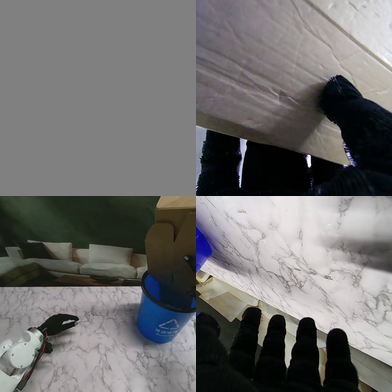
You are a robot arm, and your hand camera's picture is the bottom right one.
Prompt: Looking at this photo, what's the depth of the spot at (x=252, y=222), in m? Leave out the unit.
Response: 0.226

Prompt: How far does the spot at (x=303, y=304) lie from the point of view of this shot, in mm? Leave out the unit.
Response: 392

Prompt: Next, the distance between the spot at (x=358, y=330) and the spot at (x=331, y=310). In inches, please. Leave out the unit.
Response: 2.8

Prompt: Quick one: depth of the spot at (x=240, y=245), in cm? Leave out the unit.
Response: 30.3

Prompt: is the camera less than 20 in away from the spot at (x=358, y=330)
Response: yes

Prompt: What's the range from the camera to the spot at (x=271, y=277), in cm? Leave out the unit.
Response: 35.5

